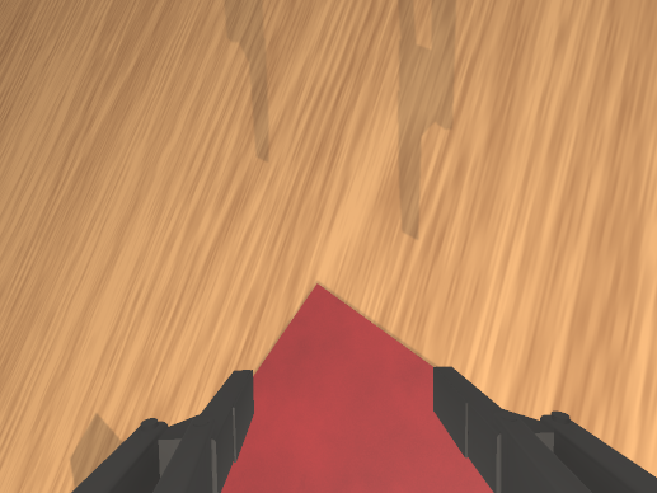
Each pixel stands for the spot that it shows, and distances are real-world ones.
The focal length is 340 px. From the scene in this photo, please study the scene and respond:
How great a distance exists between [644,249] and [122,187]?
1.265 ft

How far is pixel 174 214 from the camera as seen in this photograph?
0.944 ft

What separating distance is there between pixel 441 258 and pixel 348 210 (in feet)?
0.228

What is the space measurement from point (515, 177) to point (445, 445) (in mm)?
157

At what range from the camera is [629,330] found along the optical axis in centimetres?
17.1

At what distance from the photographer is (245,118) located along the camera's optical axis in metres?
0.293

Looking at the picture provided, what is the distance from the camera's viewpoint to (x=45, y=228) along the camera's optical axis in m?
0.339

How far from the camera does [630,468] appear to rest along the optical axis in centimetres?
7.9

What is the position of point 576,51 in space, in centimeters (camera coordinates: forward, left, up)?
(22.0, -15.1, 11.9)

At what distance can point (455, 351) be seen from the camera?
192 millimetres

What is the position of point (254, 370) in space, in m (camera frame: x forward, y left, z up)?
(0.225, 0.050, -0.083)

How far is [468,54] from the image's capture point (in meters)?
0.243

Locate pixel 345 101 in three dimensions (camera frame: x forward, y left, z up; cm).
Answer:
(26.5, -1.1, 11.0)

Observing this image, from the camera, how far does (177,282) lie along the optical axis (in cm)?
26.6

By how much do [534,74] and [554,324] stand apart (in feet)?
0.511

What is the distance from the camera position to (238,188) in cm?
27.4
